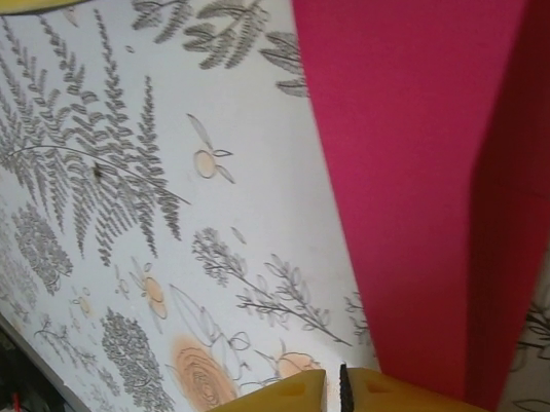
from the fingertips, is the paper seen at column 432, row 142 under 110 mm away Answer: Yep
